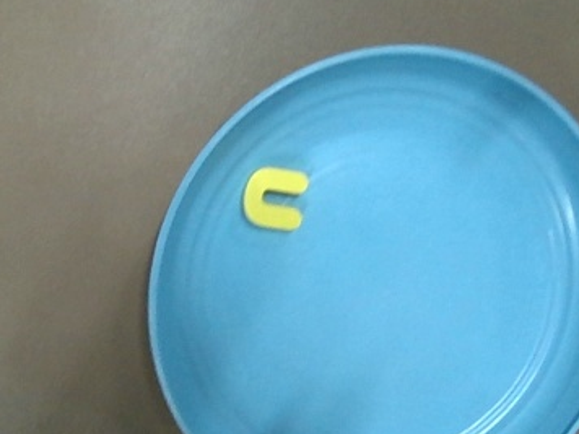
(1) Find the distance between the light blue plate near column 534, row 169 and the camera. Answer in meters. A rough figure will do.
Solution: The camera is 0.27 meters from the light blue plate near column 534, row 169.
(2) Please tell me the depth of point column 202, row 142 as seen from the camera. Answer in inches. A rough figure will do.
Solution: Around 10 inches.
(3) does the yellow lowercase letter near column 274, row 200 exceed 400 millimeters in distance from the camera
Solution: no
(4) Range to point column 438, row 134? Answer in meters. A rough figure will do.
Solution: Depth: 0.26 meters.
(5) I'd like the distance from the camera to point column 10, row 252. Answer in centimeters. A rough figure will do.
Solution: About 24 centimeters from the camera.
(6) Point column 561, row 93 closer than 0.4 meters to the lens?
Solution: yes
